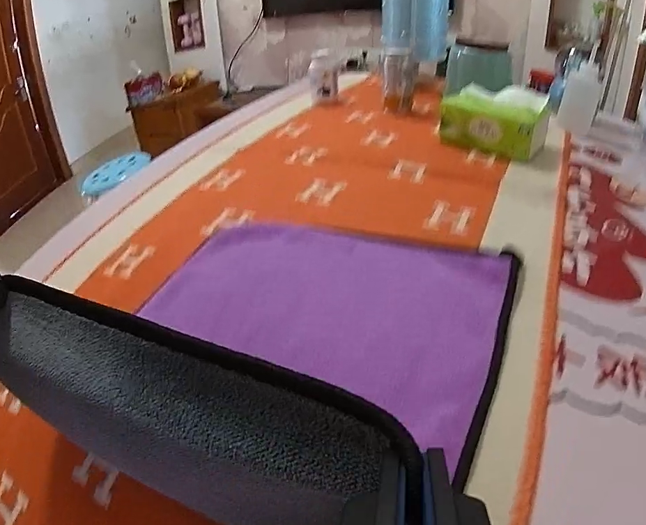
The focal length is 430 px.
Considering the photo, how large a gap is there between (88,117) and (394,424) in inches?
158.64

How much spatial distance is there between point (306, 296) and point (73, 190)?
326.9 centimetres

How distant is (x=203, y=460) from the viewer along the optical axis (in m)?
0.140

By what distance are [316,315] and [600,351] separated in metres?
0.216

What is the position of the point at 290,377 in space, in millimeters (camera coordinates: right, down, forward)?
(-11, 37, 135)

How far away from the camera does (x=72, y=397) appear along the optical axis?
0.167 m

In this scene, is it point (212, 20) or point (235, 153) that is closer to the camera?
point (235, 153)

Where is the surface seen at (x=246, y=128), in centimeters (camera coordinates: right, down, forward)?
(-14.0, -23.6, 71.7)

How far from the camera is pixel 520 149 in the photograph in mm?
507

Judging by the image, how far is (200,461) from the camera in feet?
0.461

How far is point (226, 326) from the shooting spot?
1.050 ft

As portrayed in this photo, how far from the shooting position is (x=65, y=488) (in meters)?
0.226

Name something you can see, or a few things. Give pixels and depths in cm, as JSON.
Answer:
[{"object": "grey underside", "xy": [187, 406], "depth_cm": 14.6}]

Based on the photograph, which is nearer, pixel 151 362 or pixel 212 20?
pixel 151 362

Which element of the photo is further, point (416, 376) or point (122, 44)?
point (122, 44)

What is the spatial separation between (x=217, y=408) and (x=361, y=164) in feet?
1.436

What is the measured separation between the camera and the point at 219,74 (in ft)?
8.536

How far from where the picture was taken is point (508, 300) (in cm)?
30.1
